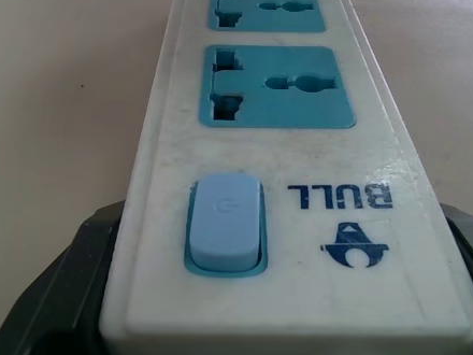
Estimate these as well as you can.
**So how far away from us is the blue switch in this picture?**
6.6 cm.

**how wide the blue switch is?**
1.1 cm.

